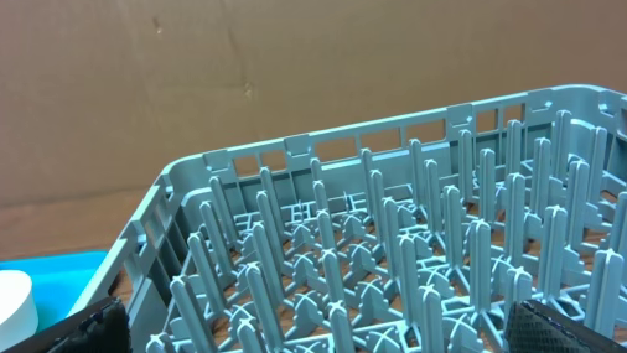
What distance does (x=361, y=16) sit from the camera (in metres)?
0.56

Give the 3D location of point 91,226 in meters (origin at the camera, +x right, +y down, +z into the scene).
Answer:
(-0.323, 0.072, 0.586)

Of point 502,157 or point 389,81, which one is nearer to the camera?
point 502,157

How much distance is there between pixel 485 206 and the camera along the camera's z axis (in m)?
0.39

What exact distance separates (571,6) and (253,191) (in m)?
0.50

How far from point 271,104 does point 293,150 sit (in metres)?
0.17

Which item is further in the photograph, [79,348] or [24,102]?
[24,102]

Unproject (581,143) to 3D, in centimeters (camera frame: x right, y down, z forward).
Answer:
(29.6, -3.7, 43.6)

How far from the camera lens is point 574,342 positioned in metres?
0.07

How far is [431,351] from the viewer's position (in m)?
0.25

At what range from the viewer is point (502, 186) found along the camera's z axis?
1.368 ft

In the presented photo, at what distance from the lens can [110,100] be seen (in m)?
0.62

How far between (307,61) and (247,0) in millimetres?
117

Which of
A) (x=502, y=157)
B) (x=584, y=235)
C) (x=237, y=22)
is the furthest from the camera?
(x=237, y=22)

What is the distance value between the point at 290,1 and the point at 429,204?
345mm

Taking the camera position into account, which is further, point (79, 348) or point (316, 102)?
point (316, 102)

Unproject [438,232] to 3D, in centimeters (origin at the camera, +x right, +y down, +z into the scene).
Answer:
(12.4, 5.5, 39.8)

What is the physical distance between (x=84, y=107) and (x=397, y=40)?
48.5 centimetres

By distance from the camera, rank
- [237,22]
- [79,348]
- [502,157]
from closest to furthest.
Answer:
[79,348], [502,157], [237,22]

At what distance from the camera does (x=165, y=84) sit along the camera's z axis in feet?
1.99

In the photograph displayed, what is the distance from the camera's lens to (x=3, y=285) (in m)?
0.39

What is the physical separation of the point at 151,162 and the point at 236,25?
26.4 centimetres

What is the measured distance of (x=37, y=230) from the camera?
2.001ft
